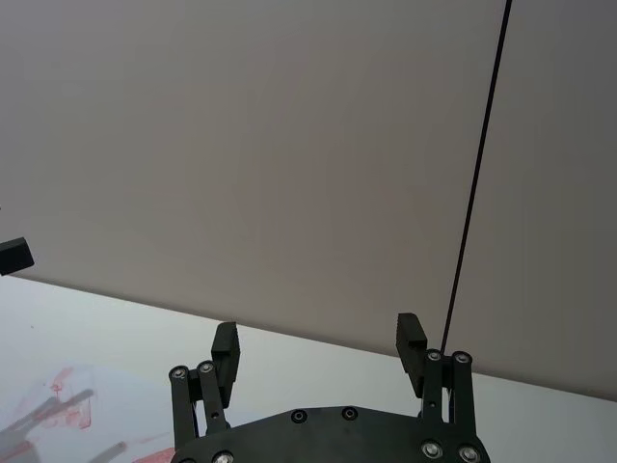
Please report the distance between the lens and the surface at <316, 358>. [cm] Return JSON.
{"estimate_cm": 45}

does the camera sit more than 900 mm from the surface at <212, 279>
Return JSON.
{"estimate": false}

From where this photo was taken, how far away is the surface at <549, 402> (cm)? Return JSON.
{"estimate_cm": 38}

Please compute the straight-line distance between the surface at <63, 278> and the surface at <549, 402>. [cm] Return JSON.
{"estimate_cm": 68}

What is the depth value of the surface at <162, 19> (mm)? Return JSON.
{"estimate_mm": 377}

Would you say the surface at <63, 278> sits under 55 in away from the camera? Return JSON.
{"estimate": true}

